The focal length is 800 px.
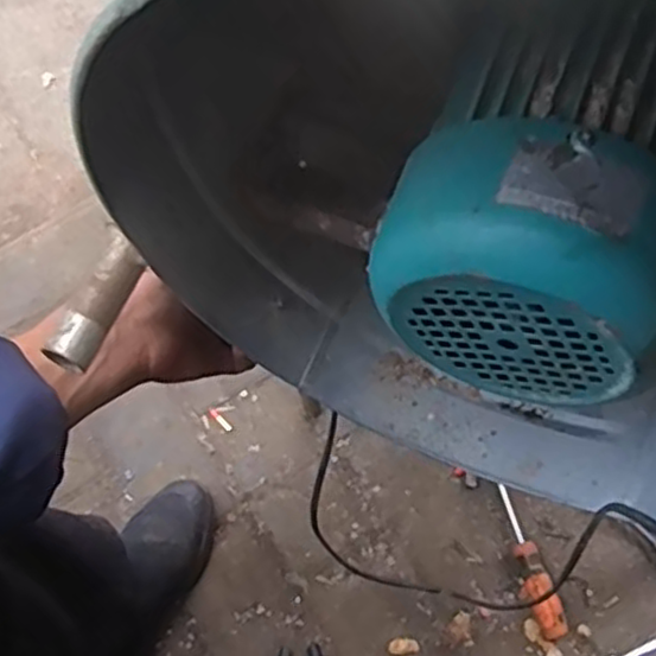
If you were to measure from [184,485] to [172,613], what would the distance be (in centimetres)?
14.8

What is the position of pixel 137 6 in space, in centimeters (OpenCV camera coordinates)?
(-5.5, -9.1, 24.8)

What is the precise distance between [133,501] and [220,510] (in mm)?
110

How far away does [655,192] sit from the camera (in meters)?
0.301

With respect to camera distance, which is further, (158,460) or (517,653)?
(158,460)

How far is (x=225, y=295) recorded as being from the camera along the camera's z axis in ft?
1.560

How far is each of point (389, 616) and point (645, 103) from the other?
690 mm

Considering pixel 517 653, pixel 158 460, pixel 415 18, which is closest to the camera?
pixel 415 18

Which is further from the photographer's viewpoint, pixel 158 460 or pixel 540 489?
pixel 158 460

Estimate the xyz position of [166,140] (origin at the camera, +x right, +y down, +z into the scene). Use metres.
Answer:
(-0.082, -0.093, 0.426)

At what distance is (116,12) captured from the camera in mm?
254

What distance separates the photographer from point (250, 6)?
45.4 centimetres

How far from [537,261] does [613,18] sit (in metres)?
0.109

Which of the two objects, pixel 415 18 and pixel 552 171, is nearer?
pixel 552 171

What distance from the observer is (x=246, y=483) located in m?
0.961

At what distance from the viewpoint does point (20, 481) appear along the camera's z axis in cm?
42.0

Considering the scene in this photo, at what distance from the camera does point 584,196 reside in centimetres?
29.4

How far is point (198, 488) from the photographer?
3.005 feet

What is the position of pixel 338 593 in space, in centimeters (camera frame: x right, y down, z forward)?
(1.2, 30.7, 88.8)

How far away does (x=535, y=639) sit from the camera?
852mm

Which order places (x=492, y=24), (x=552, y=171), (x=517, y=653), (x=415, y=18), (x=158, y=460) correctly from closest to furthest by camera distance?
(x=552, y=171), (x=492, y=24), (x=415, y=18), (x=517, y=653), (x=158, y=460)

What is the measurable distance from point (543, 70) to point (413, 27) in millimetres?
174

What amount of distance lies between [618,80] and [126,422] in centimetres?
79.7
